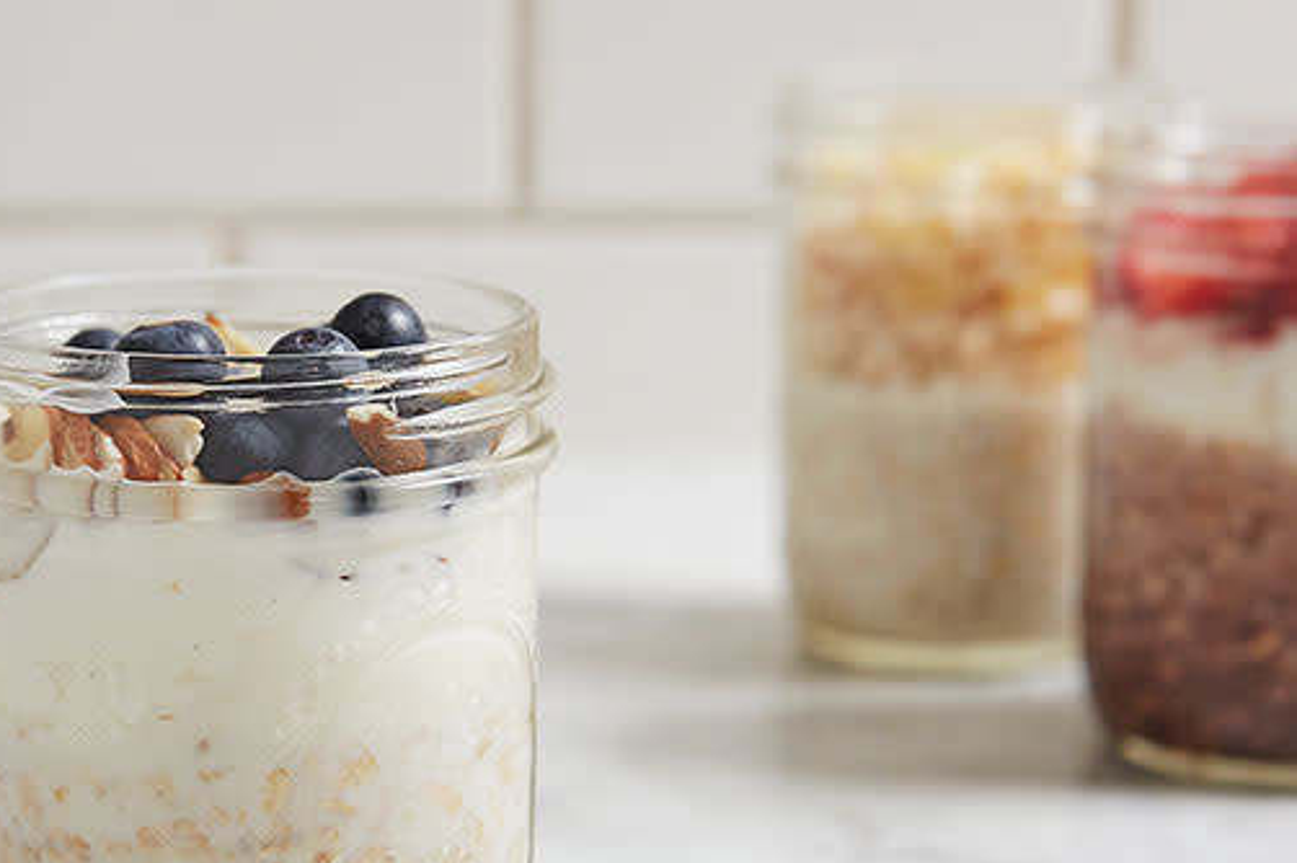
**Along the viewing direction, how far away is the blueberry at (171,344)?
[a] 0.499 m [b] 1.097 m [c] 5.310 m [d] 2.414 m**
[a]

**farther from camera: the blurred jar in background at (936,375) or the mason jar rim at (427,375)?
[a] the mason jar rim [b] the blurred jar in background**
[b]

**Which is nearer to the camera, would you say: the spot at (859,308) or the glass mason jar at (244,745)?
[a] the spot at (859,308) [b] the glass mason jar at (244,745)**
[b]

**Is the spot at (1039,458) at less than 0.3 m from the camera?
[a] No [b] Yes**
[a]

**Between the spot at (489,538) and the spot at (869,528), what's closest to the camera?
[a] the spot at (869,528) [b] the spot at (489,538)**
[b]

